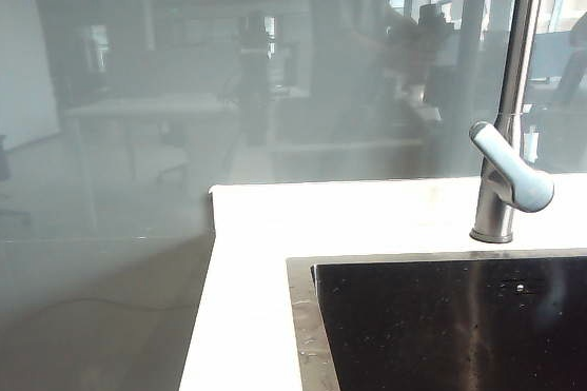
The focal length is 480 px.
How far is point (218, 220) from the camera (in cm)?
62.8
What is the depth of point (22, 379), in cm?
72.0
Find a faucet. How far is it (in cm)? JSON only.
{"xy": [510, 187], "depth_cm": 48.4}
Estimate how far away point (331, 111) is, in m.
0.595
